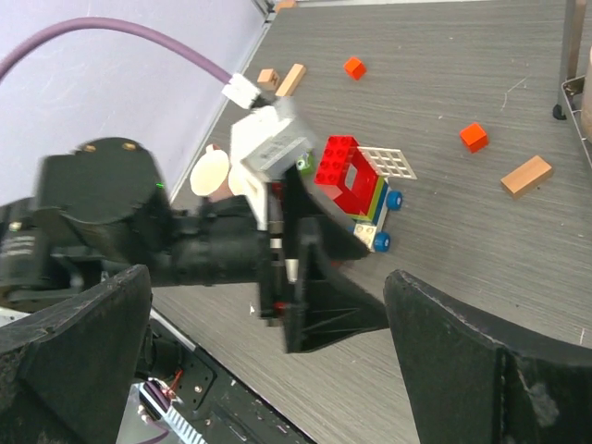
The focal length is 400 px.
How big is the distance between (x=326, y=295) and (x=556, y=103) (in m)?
0.47

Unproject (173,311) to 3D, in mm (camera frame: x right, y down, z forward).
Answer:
(-231, 168, 738)

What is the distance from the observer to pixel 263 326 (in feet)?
2.06

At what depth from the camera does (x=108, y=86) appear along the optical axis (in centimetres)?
76.3

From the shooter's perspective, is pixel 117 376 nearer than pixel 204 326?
Yes

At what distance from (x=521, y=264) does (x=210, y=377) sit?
47.6 centimetres

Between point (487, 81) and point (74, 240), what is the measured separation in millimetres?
588

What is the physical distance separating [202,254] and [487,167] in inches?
17.17

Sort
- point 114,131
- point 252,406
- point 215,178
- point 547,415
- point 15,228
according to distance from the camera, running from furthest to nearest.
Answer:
point 114,131 → point 215,178 → point 252,406 → point 15,228 → point 547,415

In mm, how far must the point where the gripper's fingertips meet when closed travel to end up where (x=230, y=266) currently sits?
125

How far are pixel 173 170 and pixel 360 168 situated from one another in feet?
1.90

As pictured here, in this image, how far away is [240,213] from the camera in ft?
0.88

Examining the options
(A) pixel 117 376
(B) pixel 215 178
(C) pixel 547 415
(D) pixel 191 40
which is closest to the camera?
(C) pixel 547 415

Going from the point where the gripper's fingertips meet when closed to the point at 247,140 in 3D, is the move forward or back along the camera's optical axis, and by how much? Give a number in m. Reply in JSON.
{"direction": "forward", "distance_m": 0.081}

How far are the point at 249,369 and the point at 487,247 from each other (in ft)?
1.25

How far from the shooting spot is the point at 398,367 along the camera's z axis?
1.675ft

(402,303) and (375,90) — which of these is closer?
(402,303)

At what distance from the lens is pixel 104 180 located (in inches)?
8.11

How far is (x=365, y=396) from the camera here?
20.30 inches

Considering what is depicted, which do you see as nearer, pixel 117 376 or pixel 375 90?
pixel 117 376

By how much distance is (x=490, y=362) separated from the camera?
79 mm

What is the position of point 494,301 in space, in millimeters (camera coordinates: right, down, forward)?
(235, 94, 485)

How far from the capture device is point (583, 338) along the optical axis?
432 millimetres

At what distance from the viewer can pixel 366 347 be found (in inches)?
21.20

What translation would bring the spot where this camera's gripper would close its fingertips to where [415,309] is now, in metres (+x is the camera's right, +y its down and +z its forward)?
(0.046, 0.005, -0.031)

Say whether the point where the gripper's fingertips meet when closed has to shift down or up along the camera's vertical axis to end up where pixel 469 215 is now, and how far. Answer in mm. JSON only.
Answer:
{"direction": "up", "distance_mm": 29}

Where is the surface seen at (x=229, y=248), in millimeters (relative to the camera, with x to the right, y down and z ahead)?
(-44, 18, 265)
